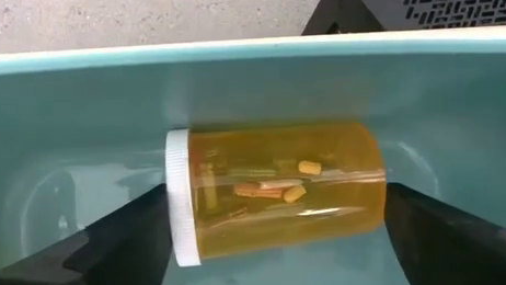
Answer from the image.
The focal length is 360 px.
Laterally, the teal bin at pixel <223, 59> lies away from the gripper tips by 0.6 in to the left.
